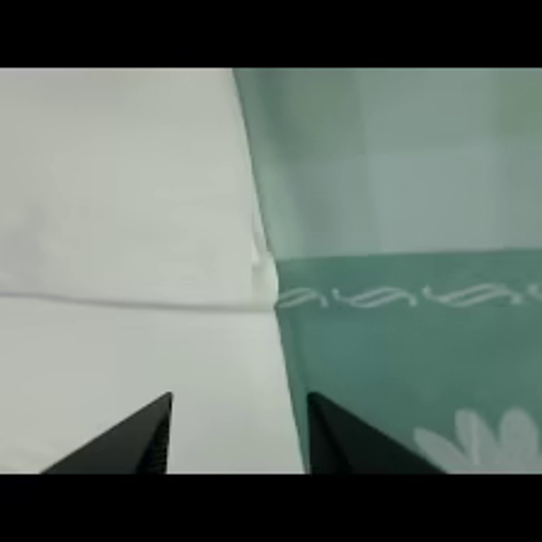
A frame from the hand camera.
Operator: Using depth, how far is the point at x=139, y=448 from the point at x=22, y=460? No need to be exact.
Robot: 28 centimeters.
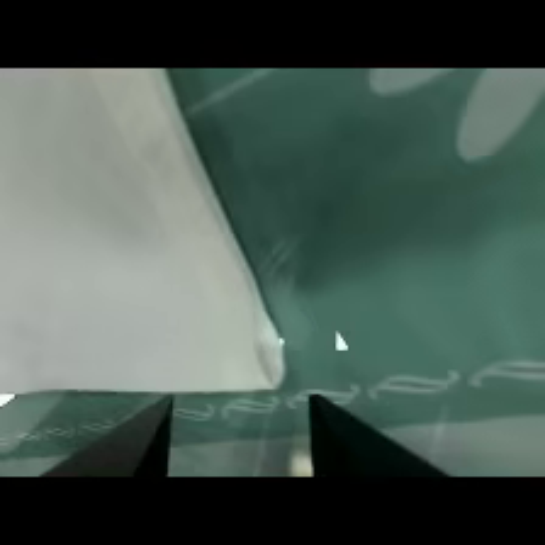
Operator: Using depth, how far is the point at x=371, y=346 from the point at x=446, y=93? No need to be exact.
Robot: 9 centimeters.
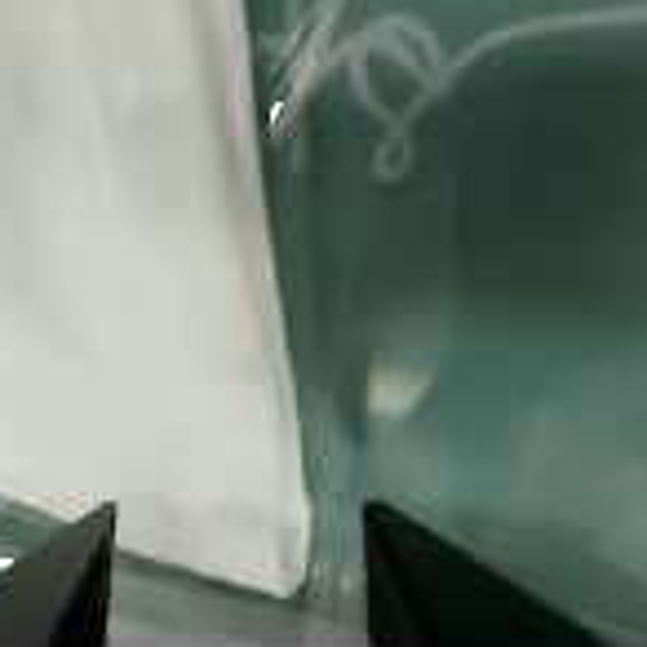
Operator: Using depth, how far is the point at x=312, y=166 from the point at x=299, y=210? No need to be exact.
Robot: 1 centimeter.
